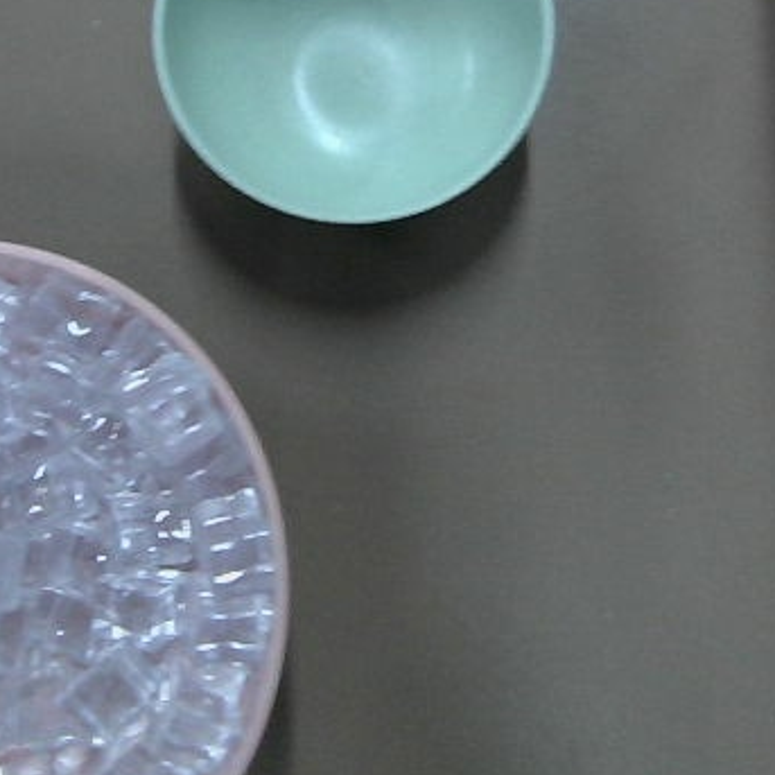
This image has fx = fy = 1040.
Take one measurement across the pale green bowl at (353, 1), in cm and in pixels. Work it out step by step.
Physical size ≈ 13.4 cm
Opposite edges: (154, 31), (552, 31)
Size in the image = 552 − 154 = 398 px
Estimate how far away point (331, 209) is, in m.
0.360
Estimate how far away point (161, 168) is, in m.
0.406
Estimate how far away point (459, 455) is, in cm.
38.5
